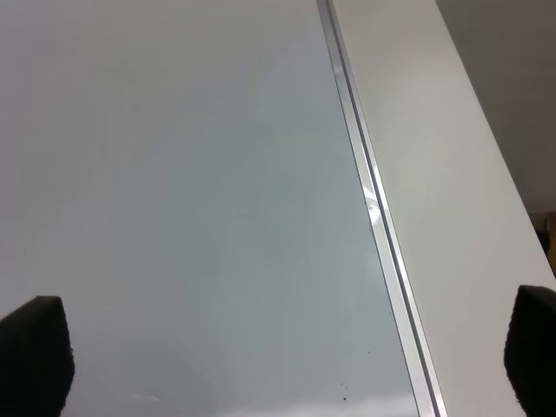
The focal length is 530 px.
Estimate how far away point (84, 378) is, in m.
0.350
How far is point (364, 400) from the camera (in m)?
0.347
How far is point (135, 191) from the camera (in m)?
0.445
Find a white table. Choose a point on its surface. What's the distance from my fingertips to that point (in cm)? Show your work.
Where the fingertips would meet: pixel (290, 340), depth ≈ 12.0 cm
White table: pixel (452, 174), depth ≈ 46.1 cm
Ahead = object depth - fingertip depth = 46.1 - 12.0 = 34.1 cm
Right of the fingertips ≈ 14.7 cm
Down from the fingertips ≈ -6.0 cm
Total distance = sqrt(ahead^2 + right^2 + down^2) = sqrt(34.1^2 + 14.7^2 + (-6.0)^2) = 37.6 cm
